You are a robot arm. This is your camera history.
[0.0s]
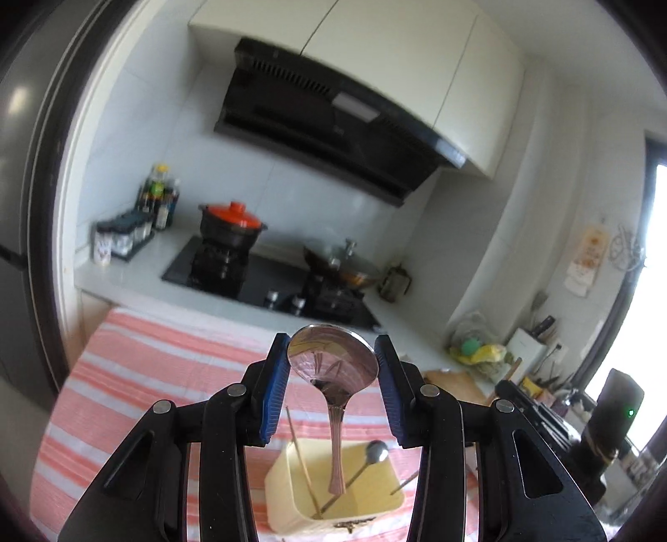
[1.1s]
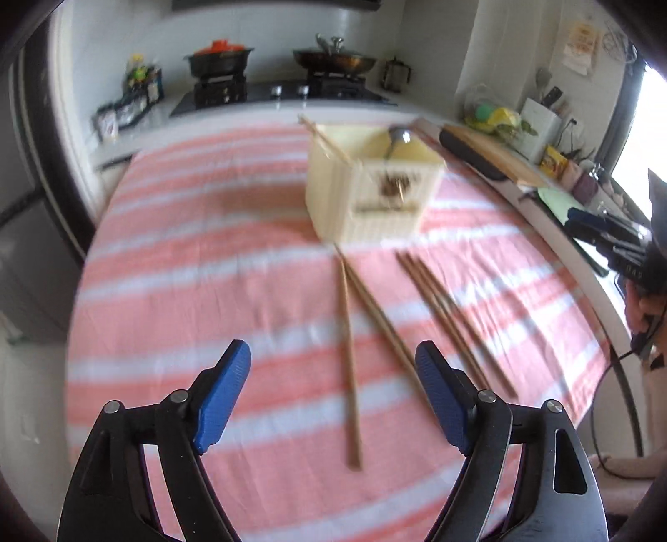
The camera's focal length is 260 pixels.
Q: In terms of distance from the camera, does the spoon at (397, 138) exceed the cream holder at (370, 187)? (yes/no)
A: Yes
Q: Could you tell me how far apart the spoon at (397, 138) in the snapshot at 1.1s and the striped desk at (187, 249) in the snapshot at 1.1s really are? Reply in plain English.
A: The distance from the spoon at (397, 138) in the snapshot at 1.1s to the striped desk at (187, 249) in the snapshot at 1.1s is 13.3 inches.
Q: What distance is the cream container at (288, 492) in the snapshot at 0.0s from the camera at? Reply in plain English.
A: The estimated depth of the cream container at (288, 492) in the snapshot at 0.0s from the camera is 8.7 inches.
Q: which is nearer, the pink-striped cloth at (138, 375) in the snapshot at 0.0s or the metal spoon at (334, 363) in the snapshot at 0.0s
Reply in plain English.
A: When the pink-striped cloth at (138, 375) in the snapshot at 0.0s and the metal spoon at (334, 363) in the snapshot at 0.0s are compared by distance to the camera, the closer is the metal spoon.
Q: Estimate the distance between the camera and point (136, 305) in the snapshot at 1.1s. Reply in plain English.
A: The z-distance from the camera to point (136, 305) in the snapshot at 1.1s is 9.5 inches.
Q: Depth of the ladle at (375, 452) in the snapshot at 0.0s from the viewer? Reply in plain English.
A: The depth of the ladle at (375, 452) in the snapshot at 0.0s is 12.4 inches.
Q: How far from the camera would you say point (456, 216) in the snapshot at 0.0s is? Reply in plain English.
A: The photo places point (456, 216) in the snapshot at 0.0s at a depth of 40.8 inches.
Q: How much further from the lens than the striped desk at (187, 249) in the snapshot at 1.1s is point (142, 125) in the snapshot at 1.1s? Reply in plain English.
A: With the striped desk at (187, 249) in the snapshot at 1.1s set to zero depth, point (142, 125) in the snapshot at 1.1s sits at 7.7 inches.
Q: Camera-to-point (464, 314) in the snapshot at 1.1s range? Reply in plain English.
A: Relative to the camera, point (464, 314) in the snapshot at 1.1s sits at a depth of 11.6 inches.
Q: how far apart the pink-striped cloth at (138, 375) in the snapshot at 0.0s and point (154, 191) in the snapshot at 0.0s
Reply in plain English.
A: Taking depth into account, the pink-striped cloth at (138, 375) in the snapshot at 0.0s and point (154, 191) in the snapshot at 0.0s are 27.1 inches apart.
